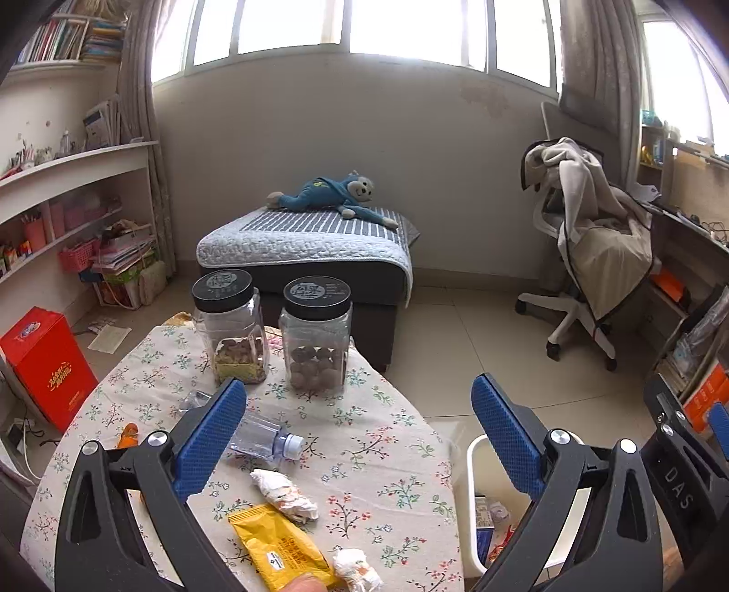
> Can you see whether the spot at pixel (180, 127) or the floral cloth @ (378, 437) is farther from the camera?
The spot at pixel (180, 127).
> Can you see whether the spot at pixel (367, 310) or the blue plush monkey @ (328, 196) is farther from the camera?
The blue plush monkey @ (328, 196).
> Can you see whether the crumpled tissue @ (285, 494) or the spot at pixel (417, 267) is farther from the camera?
The spot at pixel (417, 267).
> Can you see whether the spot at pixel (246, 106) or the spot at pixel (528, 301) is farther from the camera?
The spot at pixel (528, 301).
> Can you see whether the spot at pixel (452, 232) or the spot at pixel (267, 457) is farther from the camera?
The spot at pixel (452, 232).
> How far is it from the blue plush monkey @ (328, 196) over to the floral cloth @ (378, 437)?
76.0 centimeters.
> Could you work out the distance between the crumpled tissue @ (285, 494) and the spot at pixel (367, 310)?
49.1 centimeters.
